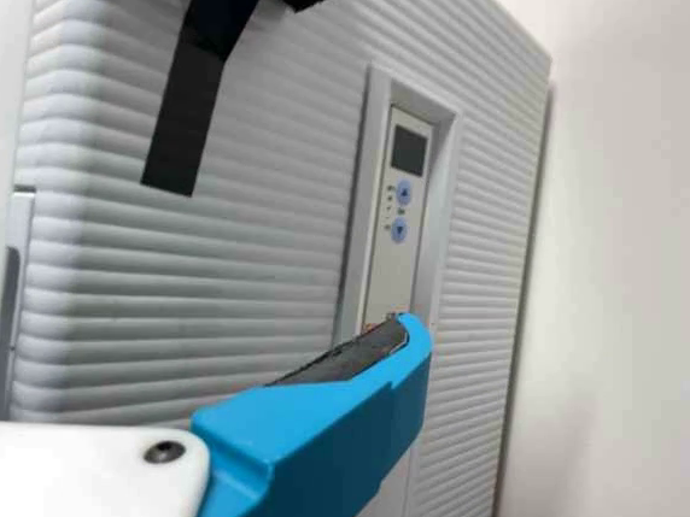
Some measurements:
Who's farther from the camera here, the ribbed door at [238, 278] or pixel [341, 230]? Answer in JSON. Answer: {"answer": "pixel [341, 230]"}
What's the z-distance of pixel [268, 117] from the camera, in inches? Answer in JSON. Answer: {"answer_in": 8.0}
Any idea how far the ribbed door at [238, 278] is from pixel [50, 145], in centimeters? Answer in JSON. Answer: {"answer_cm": 7.5}
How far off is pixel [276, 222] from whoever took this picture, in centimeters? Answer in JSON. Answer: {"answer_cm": 21.0}
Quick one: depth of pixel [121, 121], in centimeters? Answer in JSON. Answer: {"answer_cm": 16.7}
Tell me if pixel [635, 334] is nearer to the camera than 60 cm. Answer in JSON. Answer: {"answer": true}
